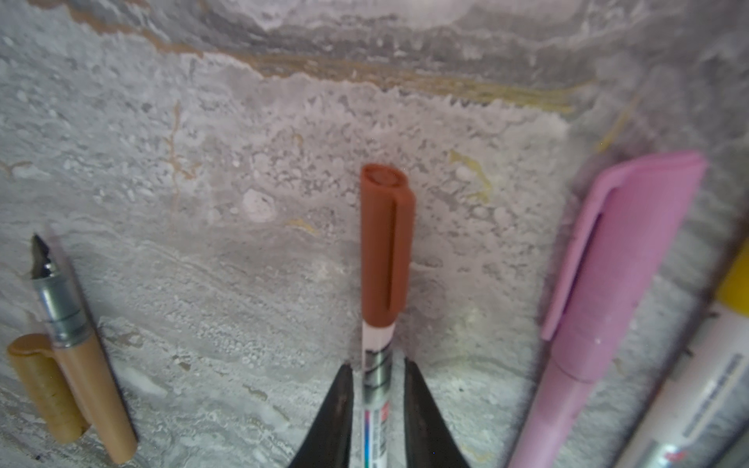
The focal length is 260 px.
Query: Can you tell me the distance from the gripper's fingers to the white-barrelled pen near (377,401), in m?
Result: 0.007m.
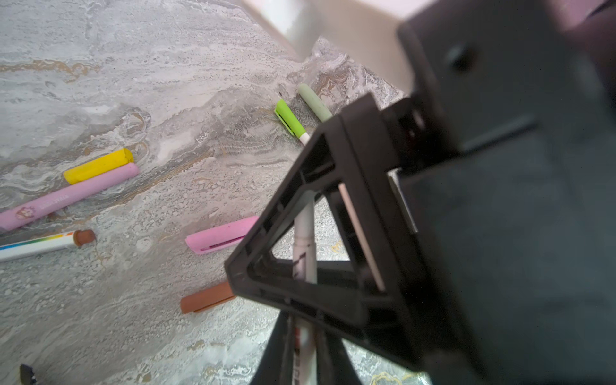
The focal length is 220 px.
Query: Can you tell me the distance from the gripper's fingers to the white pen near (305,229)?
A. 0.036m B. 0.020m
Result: A
